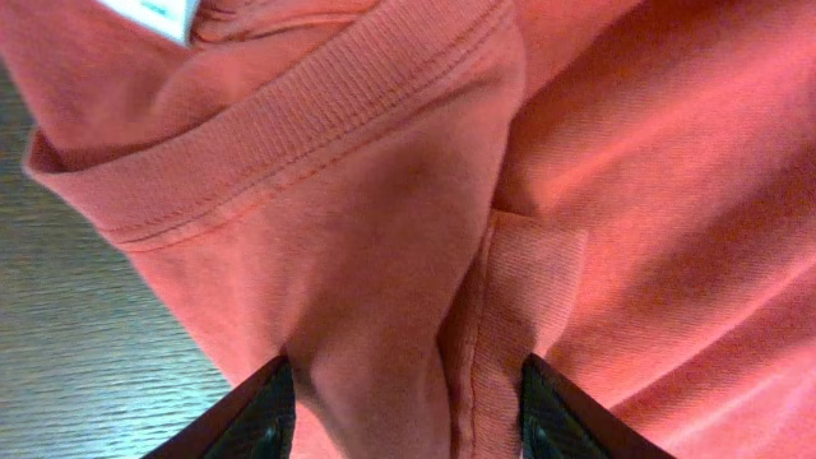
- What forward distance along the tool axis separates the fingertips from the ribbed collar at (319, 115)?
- roughly 0.8 inches
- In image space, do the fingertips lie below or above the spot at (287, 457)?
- above
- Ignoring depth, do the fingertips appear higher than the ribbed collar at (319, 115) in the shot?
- no
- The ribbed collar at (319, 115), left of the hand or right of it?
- left
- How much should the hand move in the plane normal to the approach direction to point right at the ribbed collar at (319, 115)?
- 0.7 inches left and 2.2 inches up
